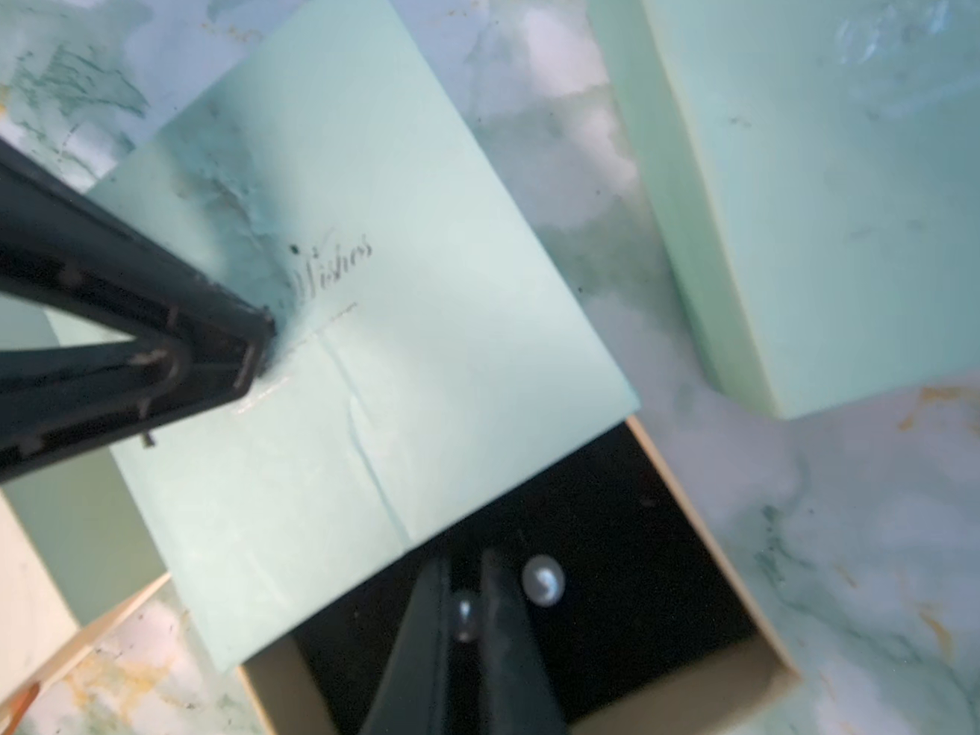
| pre-approach end effector alignment for the drawer at pixel column 709, row 698 | Right by 4.3 centimeters, down by 0.4 centimeters. |
| depth reading for the drawer at pixel column 709, row 698 | 8.3 centimeters. |
| the earring at pixel column 464, row 617 separation from fingertips | 1.7 centimeters. |
